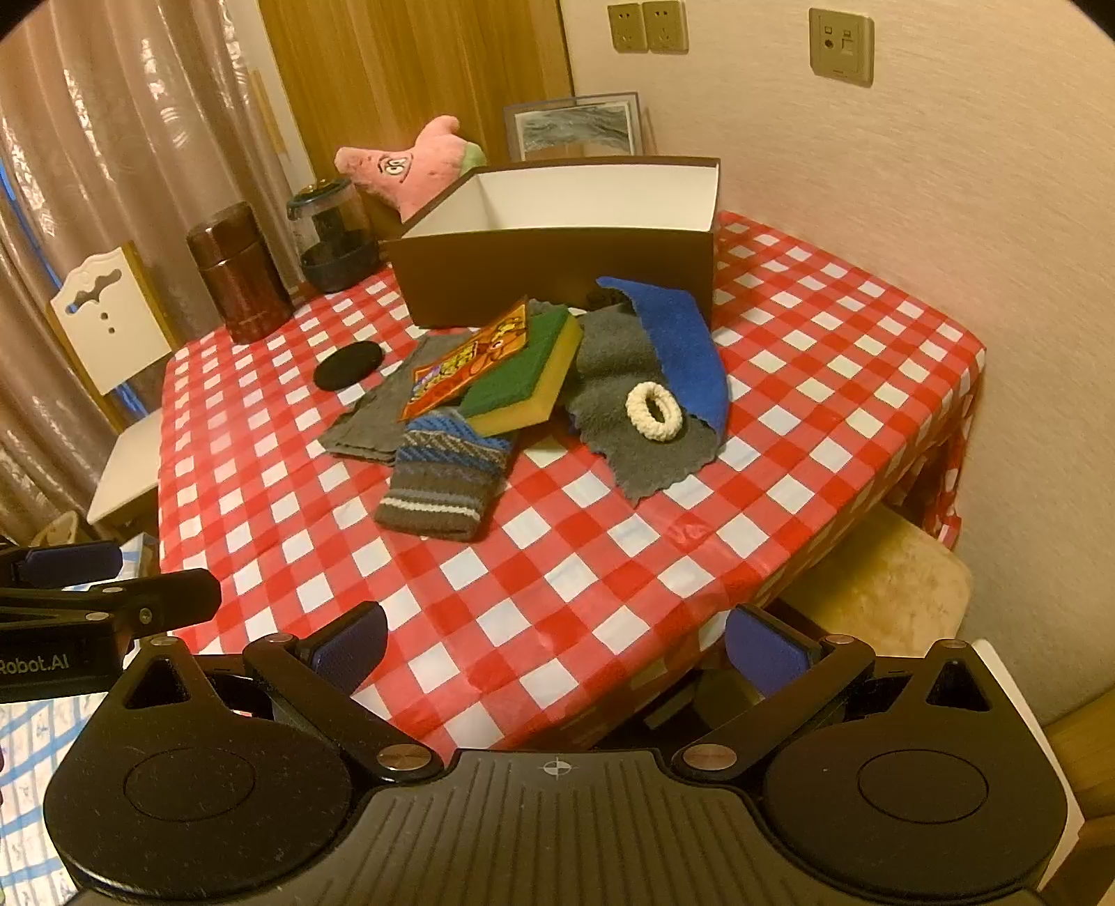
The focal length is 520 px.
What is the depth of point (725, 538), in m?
0.34
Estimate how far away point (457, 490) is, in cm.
38.3
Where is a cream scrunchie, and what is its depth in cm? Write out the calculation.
Location: (648, 426)
Opposite edges: (634, 387), (675, 436)
Size in pixels = √((675 - 634)² + (436 - 387)²) = 64 px
Physical size ≈ 5.0 cm
Distance = focal length · physical size / size in pixels = 520 · 5.0 / 64 = 40.6 cm
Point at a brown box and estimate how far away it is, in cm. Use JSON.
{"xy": [516, 231], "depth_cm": 44.3}
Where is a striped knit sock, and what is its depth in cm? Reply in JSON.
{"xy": [447, 476], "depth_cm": 38.8}
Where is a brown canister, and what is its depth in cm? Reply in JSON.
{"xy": [230, 253], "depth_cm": 55.3}
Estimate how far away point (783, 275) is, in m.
0.54
